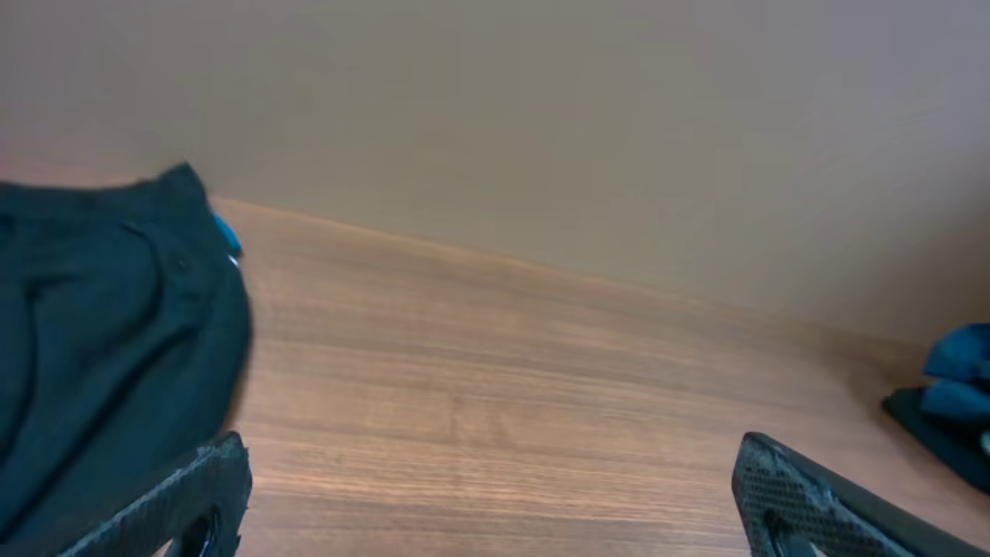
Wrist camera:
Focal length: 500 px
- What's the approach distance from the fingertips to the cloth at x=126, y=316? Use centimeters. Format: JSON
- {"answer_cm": 20.7}
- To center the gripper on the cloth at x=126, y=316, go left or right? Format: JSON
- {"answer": "left"}
